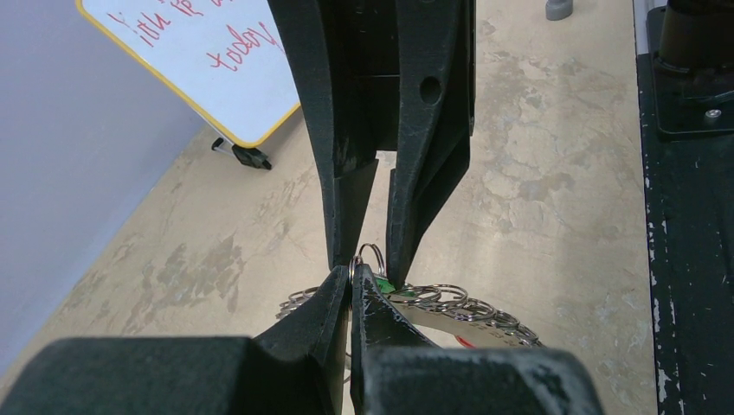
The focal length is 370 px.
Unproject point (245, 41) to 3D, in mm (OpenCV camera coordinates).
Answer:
(-185, -247, 539)

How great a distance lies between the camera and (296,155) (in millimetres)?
526

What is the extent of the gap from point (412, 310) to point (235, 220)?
15.12 inches

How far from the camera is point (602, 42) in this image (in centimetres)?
42.3

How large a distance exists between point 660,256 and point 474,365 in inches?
11.93

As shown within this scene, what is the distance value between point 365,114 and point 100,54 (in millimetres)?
648

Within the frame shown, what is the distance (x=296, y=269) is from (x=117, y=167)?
450 millimetres

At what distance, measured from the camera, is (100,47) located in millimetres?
600

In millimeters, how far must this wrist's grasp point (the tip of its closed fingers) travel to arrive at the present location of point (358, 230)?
32

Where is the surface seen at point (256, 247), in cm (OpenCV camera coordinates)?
(-13.7, 4.3, 44.0)

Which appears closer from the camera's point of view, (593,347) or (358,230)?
(358,230)

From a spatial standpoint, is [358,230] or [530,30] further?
[530,30]

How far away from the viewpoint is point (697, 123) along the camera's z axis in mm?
305

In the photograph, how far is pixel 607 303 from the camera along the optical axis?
259mm

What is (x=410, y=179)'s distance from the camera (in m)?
0.142

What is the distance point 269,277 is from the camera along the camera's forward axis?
0.402 meters

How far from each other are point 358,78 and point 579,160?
10.44 inches

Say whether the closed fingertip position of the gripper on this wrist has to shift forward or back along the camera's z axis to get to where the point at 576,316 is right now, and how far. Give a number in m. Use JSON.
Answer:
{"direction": "forward", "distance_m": 0.114}

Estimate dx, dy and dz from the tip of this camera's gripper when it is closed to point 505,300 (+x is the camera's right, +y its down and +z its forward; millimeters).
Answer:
(111, 45, 141)

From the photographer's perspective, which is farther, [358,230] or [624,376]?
[624,376]

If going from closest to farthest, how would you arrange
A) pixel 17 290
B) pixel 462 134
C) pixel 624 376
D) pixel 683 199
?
pixel 462 134
pixel 624 376
pixel 683 199
pixel 17 290

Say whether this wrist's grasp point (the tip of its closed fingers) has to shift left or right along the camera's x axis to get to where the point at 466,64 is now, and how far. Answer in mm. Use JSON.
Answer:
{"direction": "right", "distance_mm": 44}

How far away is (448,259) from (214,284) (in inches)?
10.78

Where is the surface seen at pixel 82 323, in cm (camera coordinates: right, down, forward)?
(-38.0, 14.8, 48.2)

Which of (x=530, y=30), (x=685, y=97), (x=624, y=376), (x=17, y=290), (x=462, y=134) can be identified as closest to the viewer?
(x=462, y=134)

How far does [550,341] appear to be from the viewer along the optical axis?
0.259 meters

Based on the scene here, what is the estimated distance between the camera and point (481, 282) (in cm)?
30.5
